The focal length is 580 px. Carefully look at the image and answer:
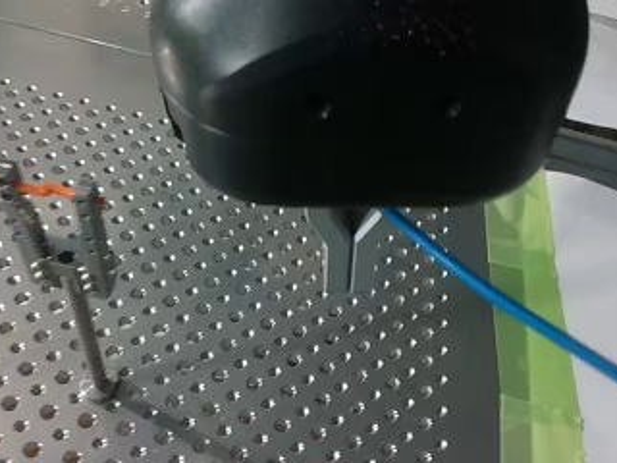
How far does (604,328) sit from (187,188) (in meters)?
0.300

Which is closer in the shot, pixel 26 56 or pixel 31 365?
pixel 31 365

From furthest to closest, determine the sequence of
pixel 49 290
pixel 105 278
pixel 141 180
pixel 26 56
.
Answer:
1. pixel 26 56
2. pixel 141 180
3. pixel 49 290
4. pixel 105 278

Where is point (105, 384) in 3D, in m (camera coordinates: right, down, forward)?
(-0.107, 0.081, 0.308)

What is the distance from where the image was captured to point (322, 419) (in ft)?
1.062

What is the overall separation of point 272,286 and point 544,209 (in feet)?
0.741

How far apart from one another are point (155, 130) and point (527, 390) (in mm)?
312

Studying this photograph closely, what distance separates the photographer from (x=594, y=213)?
1.507ft

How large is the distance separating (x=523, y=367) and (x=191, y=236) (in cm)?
22.7

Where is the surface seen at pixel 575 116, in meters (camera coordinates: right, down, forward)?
(0.243, -0.104, 0.540)

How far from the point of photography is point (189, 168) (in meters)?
0.420

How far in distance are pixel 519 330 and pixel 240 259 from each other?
18.9 cm

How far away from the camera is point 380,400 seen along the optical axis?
1.105 ft

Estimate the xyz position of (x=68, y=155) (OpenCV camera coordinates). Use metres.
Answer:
(-0.166, -0.053, 0.407)

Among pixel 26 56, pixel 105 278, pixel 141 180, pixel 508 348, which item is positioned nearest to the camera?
pixel 105 278

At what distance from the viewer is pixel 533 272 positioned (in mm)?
416

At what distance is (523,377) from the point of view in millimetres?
363

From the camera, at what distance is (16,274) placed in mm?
345

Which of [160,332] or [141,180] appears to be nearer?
[160,332]

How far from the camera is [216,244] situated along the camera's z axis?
1.257 ft

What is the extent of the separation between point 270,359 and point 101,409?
9.5cm

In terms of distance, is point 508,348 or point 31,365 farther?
point 508,348

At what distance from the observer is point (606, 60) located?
60.9 centimetres
